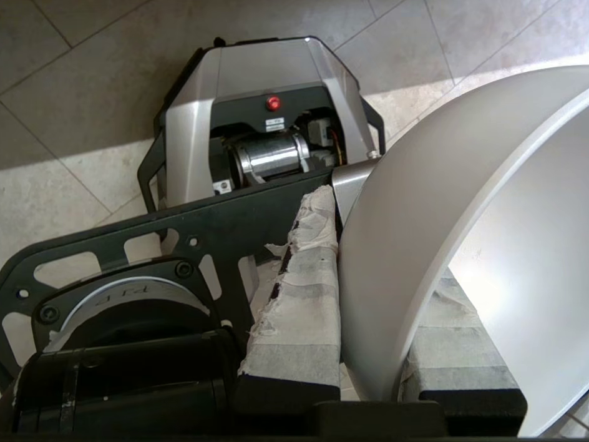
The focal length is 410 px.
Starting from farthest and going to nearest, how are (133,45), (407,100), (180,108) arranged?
(407,100), (133,45), (180,108)

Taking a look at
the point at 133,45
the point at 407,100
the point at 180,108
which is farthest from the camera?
the point at 407,100

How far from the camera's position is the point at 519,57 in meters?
1.380

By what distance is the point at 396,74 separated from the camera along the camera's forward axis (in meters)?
1.212

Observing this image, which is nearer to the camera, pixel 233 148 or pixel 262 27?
pixel 233 148

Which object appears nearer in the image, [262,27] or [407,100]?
[262,27]

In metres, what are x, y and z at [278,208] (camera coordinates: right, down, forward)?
(-0.011, -0.009, 0.286)

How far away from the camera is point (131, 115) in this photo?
977mm

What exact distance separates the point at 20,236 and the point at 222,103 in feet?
1.861

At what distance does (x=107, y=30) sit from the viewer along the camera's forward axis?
2.985 ft

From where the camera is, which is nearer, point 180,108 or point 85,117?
point 180,108

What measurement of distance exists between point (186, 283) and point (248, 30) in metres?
0.913

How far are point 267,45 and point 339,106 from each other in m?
0.205

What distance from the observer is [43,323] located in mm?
246

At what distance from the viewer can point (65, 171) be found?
956 millimetres

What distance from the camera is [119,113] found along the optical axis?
965 millimetres

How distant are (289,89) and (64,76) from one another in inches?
19.39

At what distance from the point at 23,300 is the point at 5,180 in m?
0.845

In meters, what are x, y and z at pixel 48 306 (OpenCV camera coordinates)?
(-0.144, 0.051, 0.245)

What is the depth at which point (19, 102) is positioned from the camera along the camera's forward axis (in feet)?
2.912

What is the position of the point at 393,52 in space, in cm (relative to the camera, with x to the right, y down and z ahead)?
(29.8, -50.6, 118.9)

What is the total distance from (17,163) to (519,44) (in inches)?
61.11

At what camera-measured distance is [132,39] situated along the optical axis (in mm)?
933
